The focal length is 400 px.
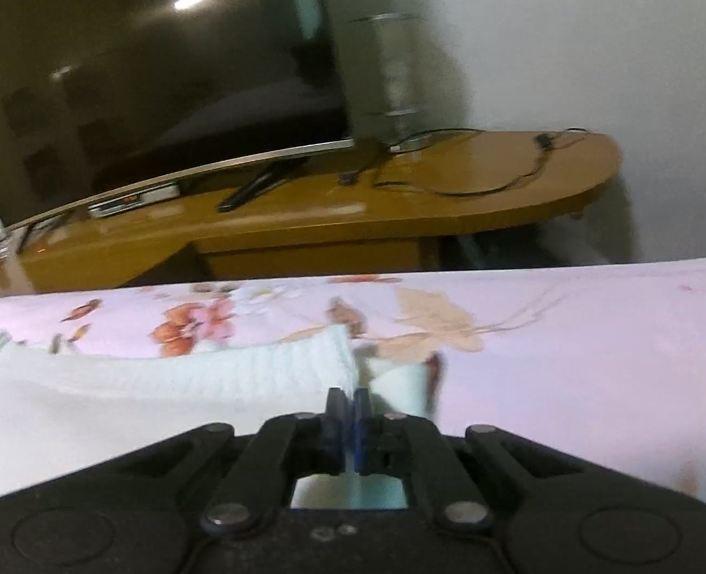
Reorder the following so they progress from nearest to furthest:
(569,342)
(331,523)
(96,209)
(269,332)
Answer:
(331,523) → (569,342) → (269,332) → (96,209)

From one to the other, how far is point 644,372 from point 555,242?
0.675 metres

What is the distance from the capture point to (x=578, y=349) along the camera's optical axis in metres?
0.179

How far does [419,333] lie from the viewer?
20.9cm

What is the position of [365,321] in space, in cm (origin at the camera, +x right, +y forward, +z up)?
(0.7, 22.4, -1.9)

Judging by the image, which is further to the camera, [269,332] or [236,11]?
[236,11]

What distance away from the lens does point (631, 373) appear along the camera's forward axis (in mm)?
158

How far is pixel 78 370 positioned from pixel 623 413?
321 millimetres

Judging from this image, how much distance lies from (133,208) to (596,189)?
91.7 cm

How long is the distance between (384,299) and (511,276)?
3.22 inches

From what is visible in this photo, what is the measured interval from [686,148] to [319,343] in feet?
3.250

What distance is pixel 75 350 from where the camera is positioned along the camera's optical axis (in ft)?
0.835

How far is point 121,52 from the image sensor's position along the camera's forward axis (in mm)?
597

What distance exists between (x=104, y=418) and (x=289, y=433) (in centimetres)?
16.7

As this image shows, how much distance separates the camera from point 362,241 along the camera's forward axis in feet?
1.819

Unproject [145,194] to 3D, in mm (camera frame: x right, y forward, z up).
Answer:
(-454, 794, 207)

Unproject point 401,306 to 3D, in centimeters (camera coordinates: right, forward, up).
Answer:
(2.7, 23.1, -1.1)

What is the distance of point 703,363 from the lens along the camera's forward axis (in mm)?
148

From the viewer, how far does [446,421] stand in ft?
0.529

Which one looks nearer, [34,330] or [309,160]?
[34,330]

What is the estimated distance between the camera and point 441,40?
71.3cm

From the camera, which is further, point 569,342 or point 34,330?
point 34,330

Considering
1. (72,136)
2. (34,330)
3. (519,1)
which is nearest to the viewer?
(34,330)
